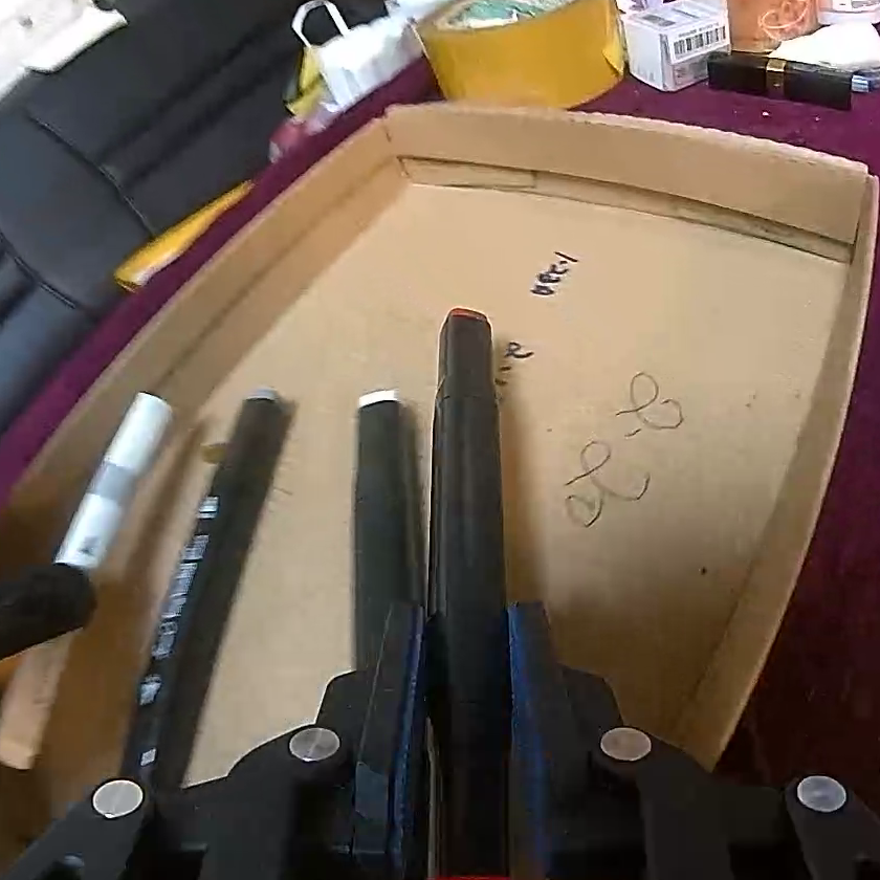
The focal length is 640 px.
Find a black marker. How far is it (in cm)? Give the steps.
Pixel: (465, 540)
Edge pixels: (427, 607), (505, 606)
Apparent span = sqrt((505 - 427)**2 + (607 - 606)**2) = 78 px
True span ~ 1.5 cm
Depth = focal length * true span / apparent span = 640 * 1.5 / 78 = 12.3 cm
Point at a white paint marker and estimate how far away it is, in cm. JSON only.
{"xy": [17, 733], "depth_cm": 13.4}
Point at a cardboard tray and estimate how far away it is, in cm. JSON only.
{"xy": [680, 378], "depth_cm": 17.7}
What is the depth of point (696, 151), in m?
0.189
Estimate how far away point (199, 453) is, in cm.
21.7
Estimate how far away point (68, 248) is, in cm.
87.2
